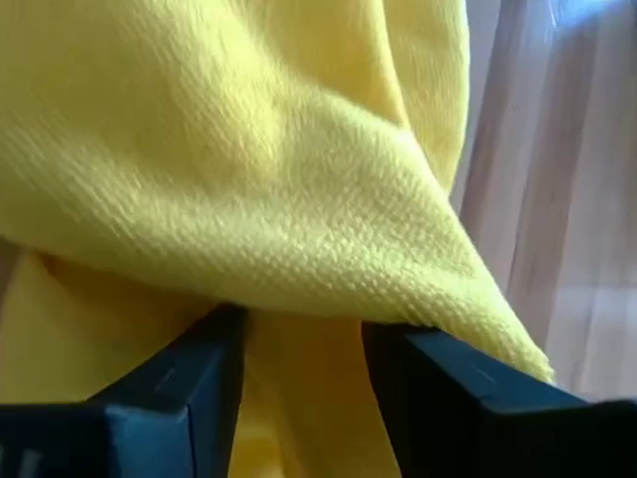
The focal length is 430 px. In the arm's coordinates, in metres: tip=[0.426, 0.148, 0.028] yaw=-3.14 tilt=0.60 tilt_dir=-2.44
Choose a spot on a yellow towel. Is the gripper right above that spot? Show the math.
Yellow towel: at (202, 145)
Where the gripper would land: (307, 313)
Error right in the image ≈ -0.030 m
Error up in the image ≈ 0.038 m
Image right, in the arm's axes = (cos(yaw), sin(yaw)) = (cos(-3.14), sin(-3.14)) = (-1.000, -0.002)
Image up, in the arm's axes = (-sin(yaw), cos(yaw)) = (0.002, -1.000)
Move = error right · image right + error up · image up = -0.030 · (-1.000, -0.002) + 0.038 · (0.002, -1.000) = (0.030, -0.038) m
New position = tip + move = (0.426, 0.148) + (0.030, -0.038) = (0.456, 0.110) m
Distance to move = √(0.030² + (-0.038)²) = 0.048 m
Lined up (within 0.02 m)? 0.048 ≥ 0.02, so no
